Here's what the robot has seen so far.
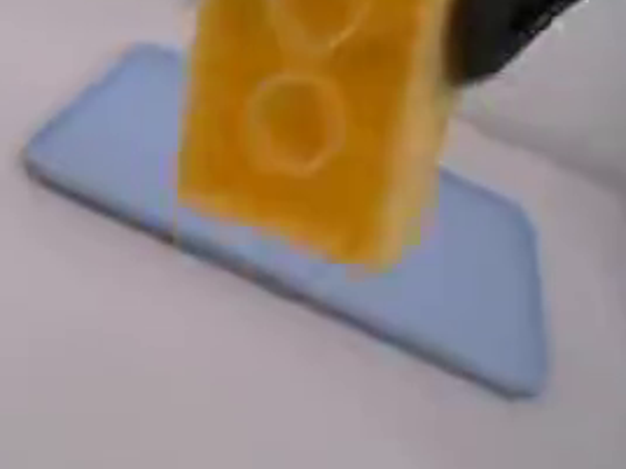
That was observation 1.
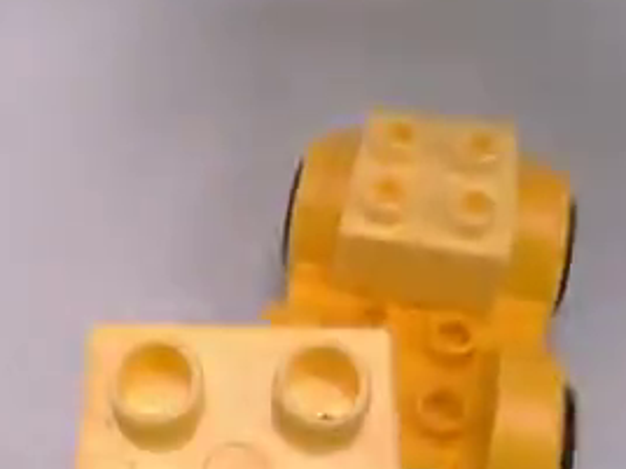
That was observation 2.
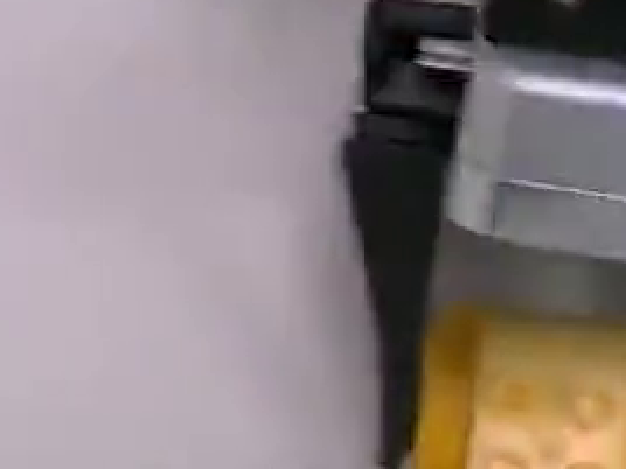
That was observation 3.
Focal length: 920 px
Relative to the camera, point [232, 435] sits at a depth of 0.236m.
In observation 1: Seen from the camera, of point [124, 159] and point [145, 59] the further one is point [145, 59].
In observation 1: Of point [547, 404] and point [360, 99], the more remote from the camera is point [547, 404].
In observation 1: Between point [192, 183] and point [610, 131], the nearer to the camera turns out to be point [192, 183].
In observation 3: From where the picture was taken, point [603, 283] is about 0.243m away.
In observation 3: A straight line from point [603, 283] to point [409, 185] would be 0.087m long.
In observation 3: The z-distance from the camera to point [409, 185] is 0.180m.
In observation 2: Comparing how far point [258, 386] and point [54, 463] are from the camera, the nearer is point [258, 386].
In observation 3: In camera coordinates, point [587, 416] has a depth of 0.194m.
